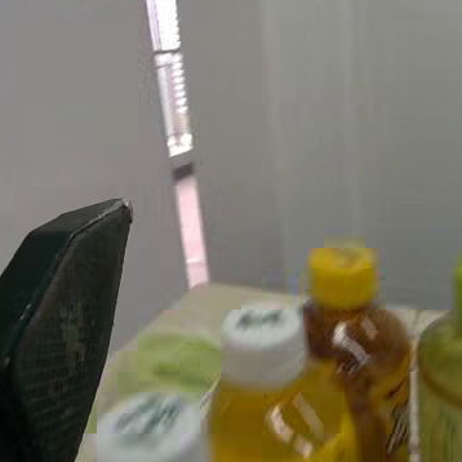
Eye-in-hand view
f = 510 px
<question>Does the yellow cap at (x=343, y=267) have a width below 50 millimeters? Return a boolean.</question>
<answer>true</answer>
<question>Toward the yellow bottle, does the yellow cap at (x=343, y=267) need to move up or down in the image?</question>
<answer>down</answer>
